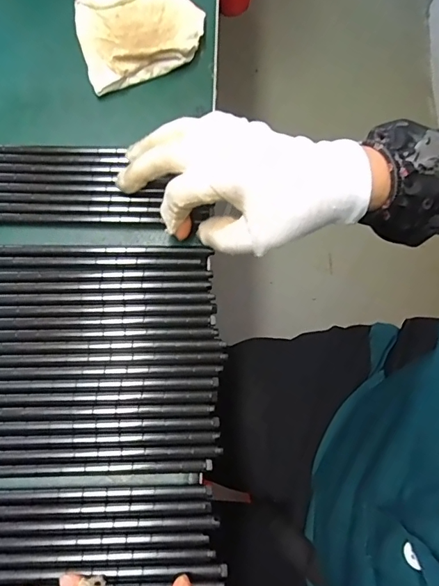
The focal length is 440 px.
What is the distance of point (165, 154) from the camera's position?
27.2cm

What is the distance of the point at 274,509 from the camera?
45.7 cm

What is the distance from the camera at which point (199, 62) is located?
1.151 feet

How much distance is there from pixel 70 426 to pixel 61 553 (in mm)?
67

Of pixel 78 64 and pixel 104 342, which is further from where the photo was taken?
pixel 78 64

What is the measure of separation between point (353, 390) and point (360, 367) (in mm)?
23

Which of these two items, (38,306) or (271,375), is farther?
(271,375)

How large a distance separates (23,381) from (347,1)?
1.60 meters

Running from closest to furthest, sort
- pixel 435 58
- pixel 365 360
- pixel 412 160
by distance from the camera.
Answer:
pixel 412 160 < pixel 365 360 < pixel 435 58

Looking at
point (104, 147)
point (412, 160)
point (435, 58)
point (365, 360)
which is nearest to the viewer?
point (412, 160)

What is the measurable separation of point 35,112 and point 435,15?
1.43 meters

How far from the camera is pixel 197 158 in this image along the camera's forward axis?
10.66 inches

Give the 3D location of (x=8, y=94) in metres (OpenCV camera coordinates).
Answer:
(-0.169, -0.158, 0.333)

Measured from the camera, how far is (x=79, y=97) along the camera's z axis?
0.33 metres

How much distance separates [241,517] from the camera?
1.491ft

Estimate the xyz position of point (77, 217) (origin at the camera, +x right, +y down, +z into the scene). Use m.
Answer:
(-0.100, -0.053, 0.301)

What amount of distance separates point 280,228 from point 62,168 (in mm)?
166

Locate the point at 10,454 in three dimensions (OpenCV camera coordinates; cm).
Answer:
(-12.5, 9.6, 25.9)

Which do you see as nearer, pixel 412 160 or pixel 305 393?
pixel 412 160

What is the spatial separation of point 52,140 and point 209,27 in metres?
0.16

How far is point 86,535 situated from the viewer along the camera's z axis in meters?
0.25

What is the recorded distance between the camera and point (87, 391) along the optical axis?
271mm

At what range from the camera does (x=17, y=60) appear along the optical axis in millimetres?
344
